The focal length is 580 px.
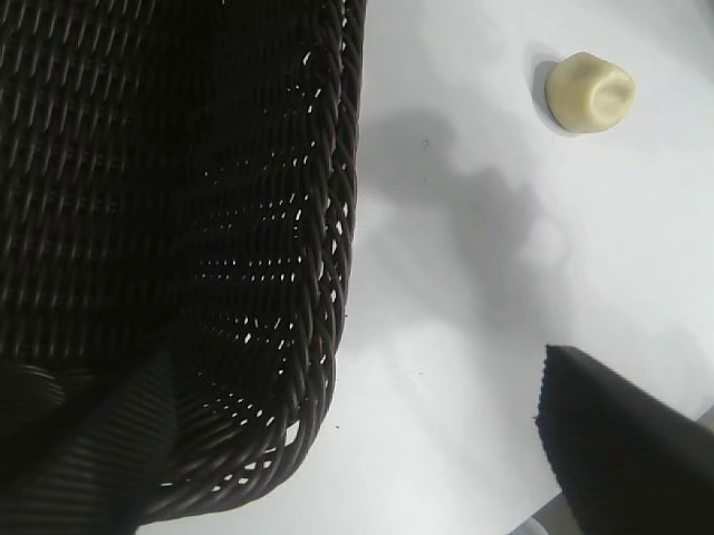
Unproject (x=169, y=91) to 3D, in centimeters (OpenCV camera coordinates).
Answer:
(-9.1, -7.6, 27.2)

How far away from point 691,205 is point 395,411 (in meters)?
0.33

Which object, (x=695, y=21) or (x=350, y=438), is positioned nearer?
(x=350, y=438)

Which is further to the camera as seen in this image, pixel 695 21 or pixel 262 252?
pixel 695 21

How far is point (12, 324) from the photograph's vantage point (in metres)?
0.23

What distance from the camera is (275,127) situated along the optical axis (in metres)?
0.22

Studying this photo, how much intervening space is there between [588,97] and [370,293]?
0.18 metres

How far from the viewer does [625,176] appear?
0.45m

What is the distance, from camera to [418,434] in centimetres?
34.3

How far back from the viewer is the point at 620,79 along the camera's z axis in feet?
1.17

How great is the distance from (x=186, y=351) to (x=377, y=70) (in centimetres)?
19.4

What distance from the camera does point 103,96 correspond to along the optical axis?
25.4 cm

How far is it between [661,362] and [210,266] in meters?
0.38

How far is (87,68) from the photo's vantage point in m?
0.25

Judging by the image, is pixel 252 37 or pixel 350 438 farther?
pixel 350 438

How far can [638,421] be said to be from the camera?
91 mm

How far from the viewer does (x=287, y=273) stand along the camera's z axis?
0.20 metres

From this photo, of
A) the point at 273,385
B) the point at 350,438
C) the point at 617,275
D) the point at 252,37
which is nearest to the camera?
the point at 273,385

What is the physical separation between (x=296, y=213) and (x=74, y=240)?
108 millimetres

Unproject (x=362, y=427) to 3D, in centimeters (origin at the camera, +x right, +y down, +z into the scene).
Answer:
(-0.1, 9.8, 32.4)

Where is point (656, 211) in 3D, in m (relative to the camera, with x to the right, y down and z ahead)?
(0.236, -0.034, 0.467)

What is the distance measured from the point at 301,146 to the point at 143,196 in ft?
0.32

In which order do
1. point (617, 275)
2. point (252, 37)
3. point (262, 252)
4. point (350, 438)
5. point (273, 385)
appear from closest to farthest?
1. point (273, 385)
2. point (262, 252)
3. point (252, 37)
4. point (350, 438)
5. point (617, 275)
